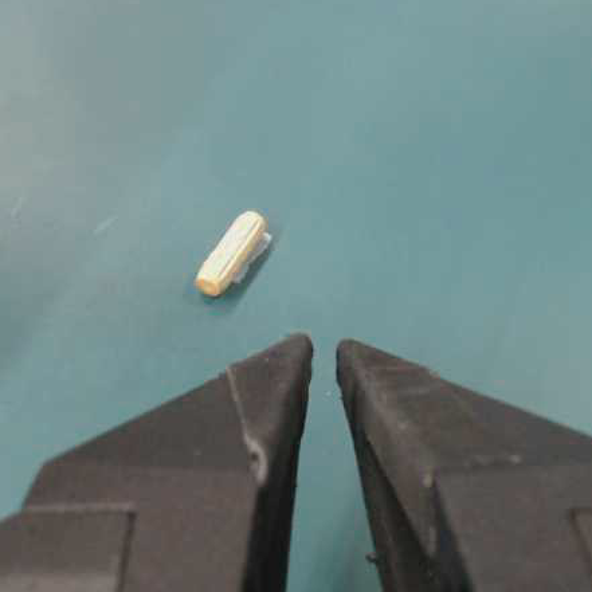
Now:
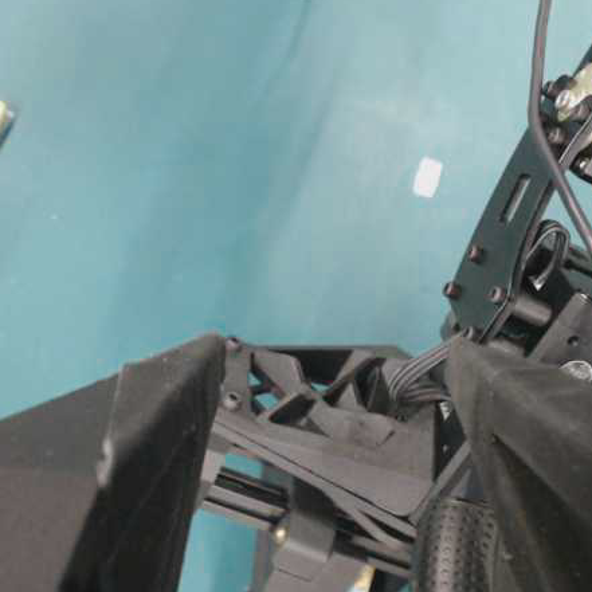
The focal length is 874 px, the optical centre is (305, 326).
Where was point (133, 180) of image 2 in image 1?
[498, 247]
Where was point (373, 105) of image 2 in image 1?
out of view
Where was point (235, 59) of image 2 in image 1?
out of view
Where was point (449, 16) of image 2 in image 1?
out of view
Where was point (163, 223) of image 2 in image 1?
[552, 311]
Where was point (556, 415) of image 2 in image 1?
on the gripper
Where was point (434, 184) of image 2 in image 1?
out of view
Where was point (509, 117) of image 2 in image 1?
out of view
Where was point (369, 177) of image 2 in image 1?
out of view
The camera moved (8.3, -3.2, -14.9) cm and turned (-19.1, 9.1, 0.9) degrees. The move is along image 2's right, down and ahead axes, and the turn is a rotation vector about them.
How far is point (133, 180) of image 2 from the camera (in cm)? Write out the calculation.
In image 1: (498, 247)
Lens distortion: small
With the camera's turn undone = (498, 247) rotated by (19.1, -9.1, -0.9) degrees = (362, -65)
Parallax in y = -65 - 180 = -245 px
Pixels from centre = -65 - 326 = -391 px
Depth = (focal length * move down - pixels from centre * move ahead) / parallax = (874 * (-3.2) - (-391) * (-14.9)) / (-245) = (-2796.8 - 5825.9) / (-245) = -8622.7 / (-245) = 35.2 cm
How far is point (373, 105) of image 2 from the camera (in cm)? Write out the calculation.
In image 1: out of view, so can't triangulate
Depth: about 40.4 cm
